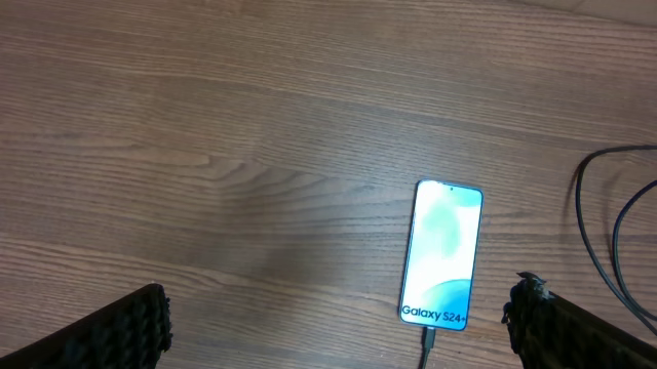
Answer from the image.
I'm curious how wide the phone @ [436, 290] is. 75 mm
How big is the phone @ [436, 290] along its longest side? 157 mm
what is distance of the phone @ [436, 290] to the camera 363 mm
